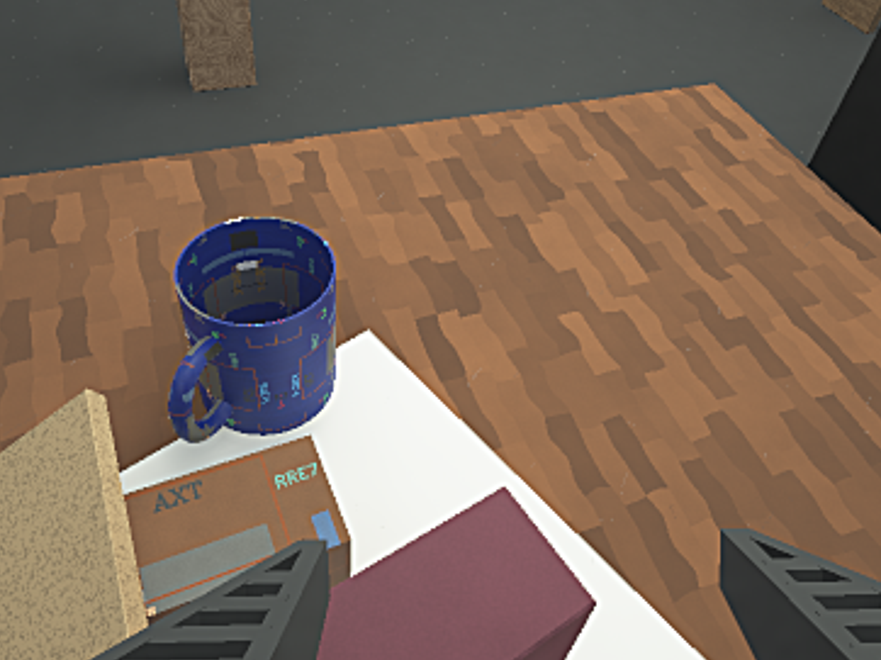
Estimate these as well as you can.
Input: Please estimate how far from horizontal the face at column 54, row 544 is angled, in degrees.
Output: 33
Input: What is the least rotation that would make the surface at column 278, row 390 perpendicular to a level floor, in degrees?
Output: 1
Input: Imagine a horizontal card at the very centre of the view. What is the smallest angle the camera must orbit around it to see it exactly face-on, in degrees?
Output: 41
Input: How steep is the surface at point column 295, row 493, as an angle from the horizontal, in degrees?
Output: 0
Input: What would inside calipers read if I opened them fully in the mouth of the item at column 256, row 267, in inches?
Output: 2.8
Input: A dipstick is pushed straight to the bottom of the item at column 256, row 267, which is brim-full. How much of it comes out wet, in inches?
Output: 3.2
